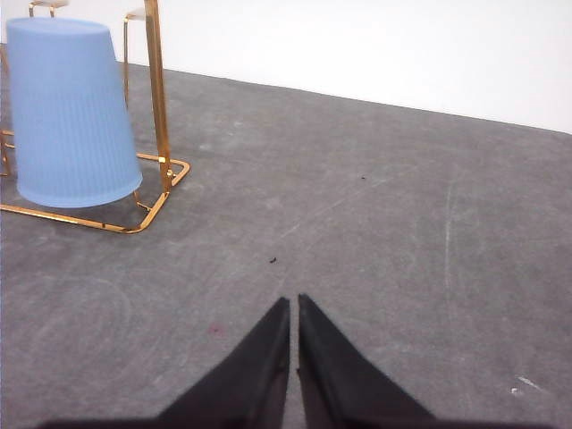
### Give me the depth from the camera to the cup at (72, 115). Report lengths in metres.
~0.248 m.

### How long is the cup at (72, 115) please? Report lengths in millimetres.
~117 mm.

